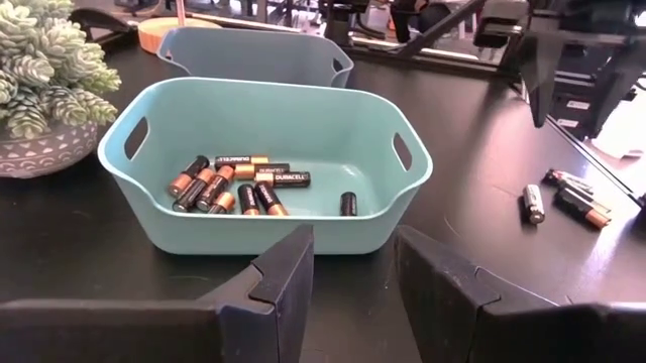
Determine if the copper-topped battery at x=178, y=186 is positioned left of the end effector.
Yep
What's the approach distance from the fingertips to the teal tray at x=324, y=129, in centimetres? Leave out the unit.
23.6
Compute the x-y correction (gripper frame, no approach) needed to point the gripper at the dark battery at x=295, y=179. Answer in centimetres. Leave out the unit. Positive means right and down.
[-4.1, 4.9]
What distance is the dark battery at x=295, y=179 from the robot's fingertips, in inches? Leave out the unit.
8.5
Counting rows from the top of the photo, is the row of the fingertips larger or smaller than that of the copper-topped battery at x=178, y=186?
Larger
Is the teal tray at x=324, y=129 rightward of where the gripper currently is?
Nope
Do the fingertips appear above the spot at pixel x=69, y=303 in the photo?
Yep
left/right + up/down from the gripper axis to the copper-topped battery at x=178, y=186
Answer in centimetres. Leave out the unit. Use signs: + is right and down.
[-14.4, 4.5]
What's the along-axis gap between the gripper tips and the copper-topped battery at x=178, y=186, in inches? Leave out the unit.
7.1
